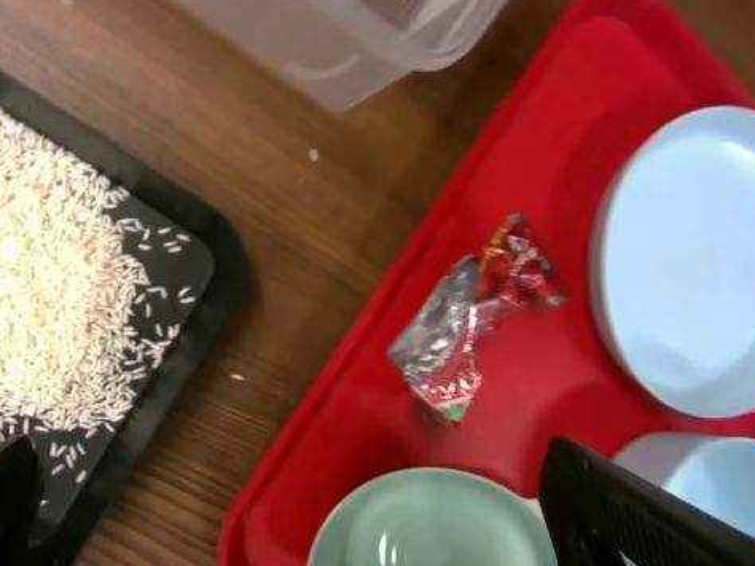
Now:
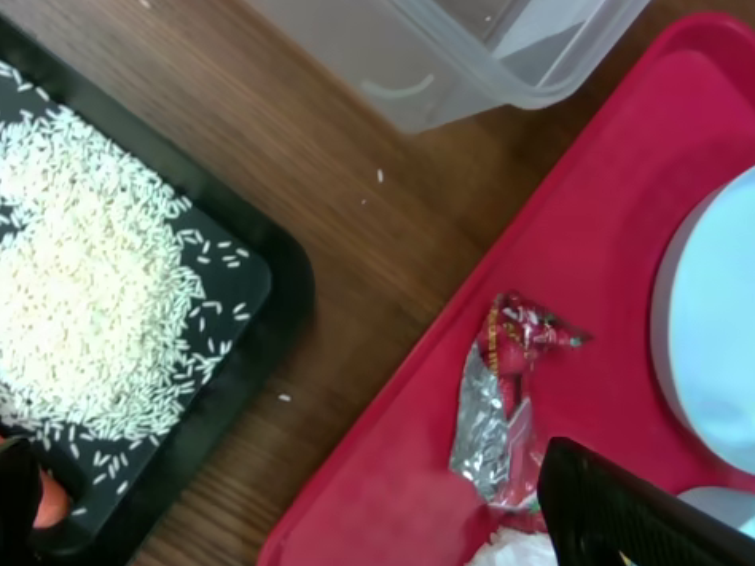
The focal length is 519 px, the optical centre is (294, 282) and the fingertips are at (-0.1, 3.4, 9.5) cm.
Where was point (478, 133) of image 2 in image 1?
[407, 106]
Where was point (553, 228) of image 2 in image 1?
[487, 192]
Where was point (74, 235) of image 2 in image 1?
[12, 230]
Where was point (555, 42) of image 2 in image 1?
[457, 7]
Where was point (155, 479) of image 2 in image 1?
[112, 465]
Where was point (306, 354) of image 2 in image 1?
[253, 332]
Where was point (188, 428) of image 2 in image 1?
[142, 412]
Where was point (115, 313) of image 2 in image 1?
[59, 304]
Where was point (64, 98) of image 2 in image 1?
out of view
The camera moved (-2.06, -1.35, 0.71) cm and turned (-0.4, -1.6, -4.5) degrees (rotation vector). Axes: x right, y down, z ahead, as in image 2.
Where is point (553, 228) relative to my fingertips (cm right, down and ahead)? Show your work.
In image 1: (487, 192)
Lens distortion: small
Corrected for the turn = (487, 192) rotated by (0.4, 1.6, 4.5) degrees = (511, 203)
Shift in x = 511 - 553 = -42 px
Pixels from centre = 511 - 294 = 217 px
Depth = (focal length * move right - pixels from centre * move ahead) / shift = (519 * (-2.06) - 217 * 0.71) / (-42) = (-1069.14 - 154.07) / (-42) = -1223.21 / (-42) = 29.1 cm
Right of the camera = (x - centre x) * depth / focal length = (553 - 294) * 29.1 / 519 = 14.5 cm
Down from the camera = (y - centre y) * depth / focal length = (228 - 282) * 29.1 / 519 = -3.0 cm
Offset = (right, down, depth) - fingertips = (14.5, -3.0, 29.1) - (-0.1, 3.4, 9.5) = (14.6, -6.4, 19.6) cm
Would closing now pinch that exact spot? no
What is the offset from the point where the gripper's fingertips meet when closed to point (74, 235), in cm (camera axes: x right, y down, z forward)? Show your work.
In image 1: (12, 230)
Lens distortion: small
Corrected for the turn = (12, 230) rotated by (0.4, 1.6, 4.5) degrees = (35, 206)
Shift in x = 35 - 74 = -39 px
Pixels from centre = 35 - 294 = -259 px
Depth = (focal length * move right - pixels from centre * move ahead) / shift = (519 * (-2.06) - (-259) * 0.71) / (-39) = (-1069.14 - (-183.89)) / (-39) = -885.25 / (-39) = 22.7 cm
Right of the camera = (x - centre x) * depth / focal length = (74 - 294) * 22.7 / 519 = -9.6 cm
Down from the camera = (y - centre y) * depth / focal length = (235 - 282) * 22.7 / 519 = -2.1 cm
Offset = (right, down, depth) - fingertips = (-9.6, -2.1, 22.7) - (-0.1, 3.4, 9.5) = (-9.5, -5.5, 13.2) cm
Would closing now pinch that exact spot? no
